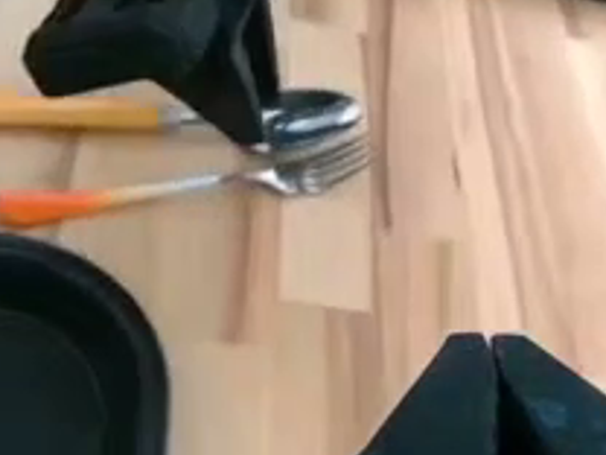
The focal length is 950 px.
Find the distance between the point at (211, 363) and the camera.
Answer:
Approx. 37.3 centimetres
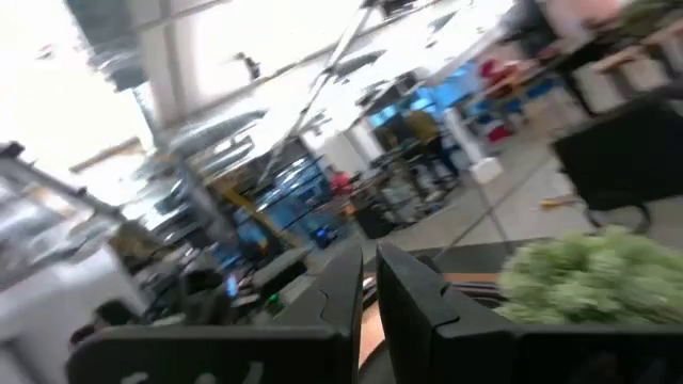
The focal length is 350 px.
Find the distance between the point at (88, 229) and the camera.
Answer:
Approx. 435.4 centimetres
